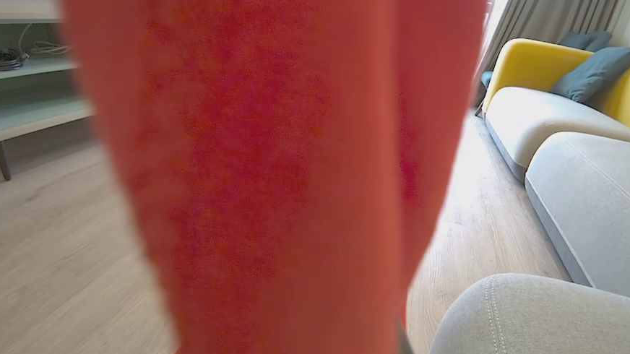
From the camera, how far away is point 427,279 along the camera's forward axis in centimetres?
100.1

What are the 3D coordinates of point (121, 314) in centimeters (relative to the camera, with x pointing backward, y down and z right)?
(-78.7, 29.6, -41.4)

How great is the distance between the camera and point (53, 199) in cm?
115.0

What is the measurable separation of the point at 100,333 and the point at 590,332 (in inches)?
32.85

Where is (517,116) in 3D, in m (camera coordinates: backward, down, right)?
(-1.826, -0.317, 1.067)

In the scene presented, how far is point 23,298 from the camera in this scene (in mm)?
797

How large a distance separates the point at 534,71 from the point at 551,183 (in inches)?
62.11

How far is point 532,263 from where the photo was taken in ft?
3.690

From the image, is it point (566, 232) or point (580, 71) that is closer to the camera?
point (566, 232)

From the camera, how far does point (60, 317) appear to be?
0.763m

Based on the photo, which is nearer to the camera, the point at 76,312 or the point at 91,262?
the point at 76,312

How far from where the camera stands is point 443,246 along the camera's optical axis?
1153 mm

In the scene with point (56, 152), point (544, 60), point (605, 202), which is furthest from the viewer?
point (544, 60)

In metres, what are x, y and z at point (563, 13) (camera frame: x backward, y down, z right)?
(-2.961, -1.436, 2.183)

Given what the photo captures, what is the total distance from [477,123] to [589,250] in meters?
1.923

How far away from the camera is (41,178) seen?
125.6 cm

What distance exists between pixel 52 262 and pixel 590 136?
178.5 cm

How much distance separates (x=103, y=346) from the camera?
0.717 metres

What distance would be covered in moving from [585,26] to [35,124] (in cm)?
388.9

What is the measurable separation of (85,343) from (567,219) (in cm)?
129.3

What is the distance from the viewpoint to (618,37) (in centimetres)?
264.3

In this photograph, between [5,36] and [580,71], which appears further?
[580,71]

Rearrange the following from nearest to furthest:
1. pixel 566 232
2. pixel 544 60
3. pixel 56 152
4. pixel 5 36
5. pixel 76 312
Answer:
pixel 76 312, pixel 566 232, pixel 5 36, pixel 56 152, pixel 544 60
